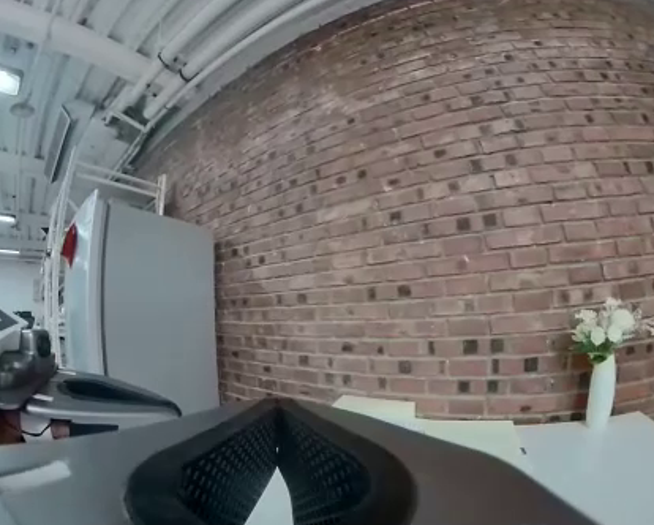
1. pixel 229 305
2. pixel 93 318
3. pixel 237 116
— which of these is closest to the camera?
pixel 93 318

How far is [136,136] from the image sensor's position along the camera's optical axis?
150.2 cm

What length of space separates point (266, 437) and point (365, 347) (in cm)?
73.5

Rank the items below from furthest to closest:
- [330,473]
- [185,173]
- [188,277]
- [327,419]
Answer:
[185,173]
[188,277]
[327,419]
[330,473]

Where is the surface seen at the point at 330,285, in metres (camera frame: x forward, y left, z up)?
(0.852, -0.015, -0.081)

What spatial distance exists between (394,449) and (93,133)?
256.8cm

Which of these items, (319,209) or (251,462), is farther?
(319,209)

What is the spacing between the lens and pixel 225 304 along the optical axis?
106.4 cm

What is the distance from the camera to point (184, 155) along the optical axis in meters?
1.408

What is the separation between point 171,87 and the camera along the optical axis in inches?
45.79

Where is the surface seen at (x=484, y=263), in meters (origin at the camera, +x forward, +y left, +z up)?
(0.663, -0.463, 0.005)

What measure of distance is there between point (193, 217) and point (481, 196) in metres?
1.369

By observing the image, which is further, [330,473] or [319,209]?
[319,209]

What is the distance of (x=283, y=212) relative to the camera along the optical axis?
978mm

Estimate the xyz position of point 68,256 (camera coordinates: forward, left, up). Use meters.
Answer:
(0.596, 0.973, 0.051)

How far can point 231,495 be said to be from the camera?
0.182ft

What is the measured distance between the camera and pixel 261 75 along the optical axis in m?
1.178

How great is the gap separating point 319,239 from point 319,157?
0.340m

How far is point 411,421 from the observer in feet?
2.132

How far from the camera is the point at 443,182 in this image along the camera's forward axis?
2.426ft

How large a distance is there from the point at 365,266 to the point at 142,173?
2155 millimetres

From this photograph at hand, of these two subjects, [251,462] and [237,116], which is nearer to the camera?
[251,462]

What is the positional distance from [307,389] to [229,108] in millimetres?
1572
